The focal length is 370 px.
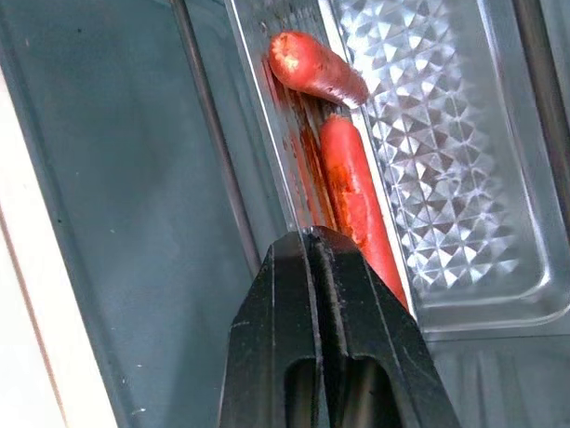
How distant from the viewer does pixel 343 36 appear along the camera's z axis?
27.5 centimetres

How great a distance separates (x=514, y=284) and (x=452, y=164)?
8.7 centimetres

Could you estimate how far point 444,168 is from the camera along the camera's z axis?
9.52 inches

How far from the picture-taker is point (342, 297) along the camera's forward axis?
6.5 cm

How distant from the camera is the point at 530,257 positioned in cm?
22.8

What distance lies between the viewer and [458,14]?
0.769 feet

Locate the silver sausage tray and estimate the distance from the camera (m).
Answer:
[431,146], 0.242 m

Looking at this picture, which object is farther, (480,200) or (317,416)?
(480,200)

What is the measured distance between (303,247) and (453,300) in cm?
21.6

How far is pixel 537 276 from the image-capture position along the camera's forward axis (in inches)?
8.99

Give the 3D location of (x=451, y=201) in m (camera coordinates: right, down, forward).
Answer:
(0.110, -0.008, 0.243)

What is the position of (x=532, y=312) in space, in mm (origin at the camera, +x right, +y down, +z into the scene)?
(152, 60, 226)

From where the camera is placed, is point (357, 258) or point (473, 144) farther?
point (473, 144)

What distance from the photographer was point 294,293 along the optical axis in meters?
0.07

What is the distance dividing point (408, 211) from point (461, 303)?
7.4 centimetres

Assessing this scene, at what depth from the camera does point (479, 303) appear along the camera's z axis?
0.25m

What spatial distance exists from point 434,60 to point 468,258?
0.14 meters
